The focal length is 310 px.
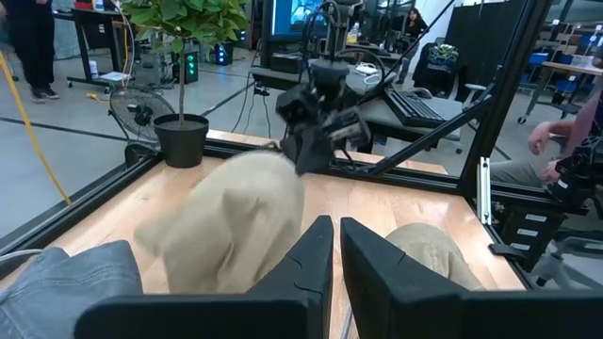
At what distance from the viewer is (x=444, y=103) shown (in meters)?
1.36

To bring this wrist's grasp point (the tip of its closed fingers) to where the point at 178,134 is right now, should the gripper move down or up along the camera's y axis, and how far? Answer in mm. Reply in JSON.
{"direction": "up", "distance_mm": 102}

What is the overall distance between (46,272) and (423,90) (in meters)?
1.54

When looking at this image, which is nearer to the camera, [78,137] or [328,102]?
[328,102]

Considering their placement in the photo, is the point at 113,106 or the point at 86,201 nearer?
the point at 86,201

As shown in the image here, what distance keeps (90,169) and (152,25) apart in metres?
2.32

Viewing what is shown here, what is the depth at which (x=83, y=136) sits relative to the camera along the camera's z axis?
9.444ft

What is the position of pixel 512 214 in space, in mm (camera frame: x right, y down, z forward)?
(503, 100, 731)

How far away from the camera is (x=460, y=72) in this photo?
3.38 metres

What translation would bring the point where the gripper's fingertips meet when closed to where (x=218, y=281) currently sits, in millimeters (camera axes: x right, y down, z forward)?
(-89, 81, 171)

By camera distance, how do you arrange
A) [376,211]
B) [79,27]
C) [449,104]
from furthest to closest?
[79,27]
[449,104]
[376,211]

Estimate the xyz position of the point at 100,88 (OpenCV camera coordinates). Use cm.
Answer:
(-284.9, -117.5, 422.9)

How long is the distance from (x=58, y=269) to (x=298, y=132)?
1.064 feet

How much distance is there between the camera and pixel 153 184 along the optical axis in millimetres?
627

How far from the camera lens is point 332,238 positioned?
89 millimetres

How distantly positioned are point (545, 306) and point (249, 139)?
34.92 inches

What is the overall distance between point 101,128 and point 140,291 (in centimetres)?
342.8

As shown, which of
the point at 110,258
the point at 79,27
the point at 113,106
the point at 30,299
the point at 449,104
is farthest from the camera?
the point at 79,27

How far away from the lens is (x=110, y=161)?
8.224 ft

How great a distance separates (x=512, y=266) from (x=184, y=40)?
2.320ft

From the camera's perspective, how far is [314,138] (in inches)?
17.38

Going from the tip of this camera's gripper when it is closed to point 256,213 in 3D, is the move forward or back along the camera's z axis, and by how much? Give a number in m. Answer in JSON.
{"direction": "forward", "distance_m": 0.245}

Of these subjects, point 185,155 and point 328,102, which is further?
point 185,155

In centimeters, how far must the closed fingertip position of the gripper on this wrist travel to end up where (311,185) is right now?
58.9

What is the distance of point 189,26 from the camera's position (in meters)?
0.53

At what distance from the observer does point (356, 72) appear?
1317mm

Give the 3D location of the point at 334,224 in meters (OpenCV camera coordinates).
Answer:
(0.058, 0.098, 0.577)
